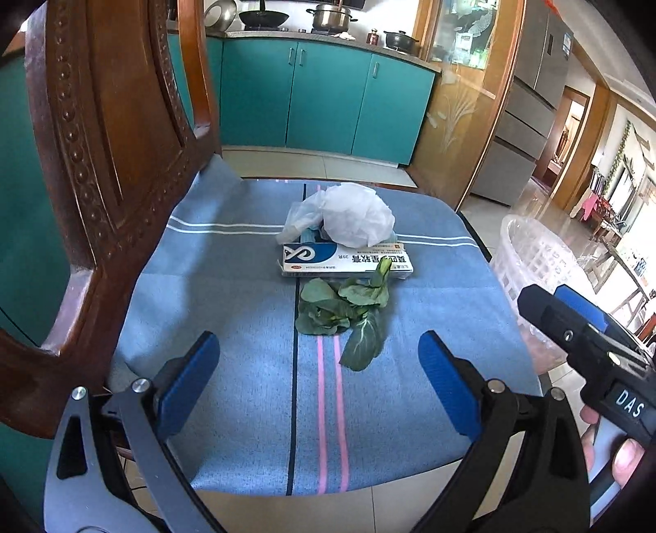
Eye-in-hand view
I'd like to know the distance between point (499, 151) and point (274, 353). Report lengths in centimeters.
186.0 cm
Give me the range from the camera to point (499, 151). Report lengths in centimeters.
125.4 cm
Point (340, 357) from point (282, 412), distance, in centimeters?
6.6 cm
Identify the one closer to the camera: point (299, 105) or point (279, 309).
point (279, 309)
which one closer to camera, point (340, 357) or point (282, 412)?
point (282, 412)
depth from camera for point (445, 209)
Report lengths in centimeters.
38.2 cm
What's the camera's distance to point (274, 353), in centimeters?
19.3 cm
